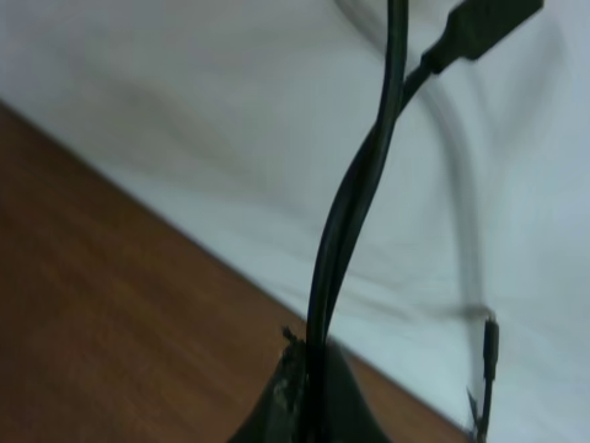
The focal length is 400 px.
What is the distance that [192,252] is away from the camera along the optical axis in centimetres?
40.9

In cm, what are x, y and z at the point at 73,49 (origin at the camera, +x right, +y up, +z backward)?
(-16.3, 12.6, -30.4)

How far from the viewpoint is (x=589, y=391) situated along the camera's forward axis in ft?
0.812

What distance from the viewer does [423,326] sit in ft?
0.980

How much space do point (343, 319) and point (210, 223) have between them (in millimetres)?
148

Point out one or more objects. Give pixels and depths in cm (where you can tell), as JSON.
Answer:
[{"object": "white wall", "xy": [542, 185], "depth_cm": 17.6}, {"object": "plug", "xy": [483, 19]}, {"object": "cable", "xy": [350, 211]}]

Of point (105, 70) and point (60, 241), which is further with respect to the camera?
point (60, 241)

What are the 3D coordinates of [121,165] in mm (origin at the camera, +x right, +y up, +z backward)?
(-165, 53, -391)

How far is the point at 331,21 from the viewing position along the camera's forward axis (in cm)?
18.0

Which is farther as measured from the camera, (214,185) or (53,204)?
(53,204)

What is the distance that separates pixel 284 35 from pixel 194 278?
0.261 meters

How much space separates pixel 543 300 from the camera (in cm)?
21.9

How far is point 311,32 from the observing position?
18.9 centimetres

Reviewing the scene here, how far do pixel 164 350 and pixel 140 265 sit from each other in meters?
0.086

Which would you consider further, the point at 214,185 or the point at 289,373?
the point at 214,185

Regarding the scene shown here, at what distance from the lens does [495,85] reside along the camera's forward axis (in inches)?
6.26

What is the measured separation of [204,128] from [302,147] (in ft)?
0.262

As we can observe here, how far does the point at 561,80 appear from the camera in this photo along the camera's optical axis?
145 mm
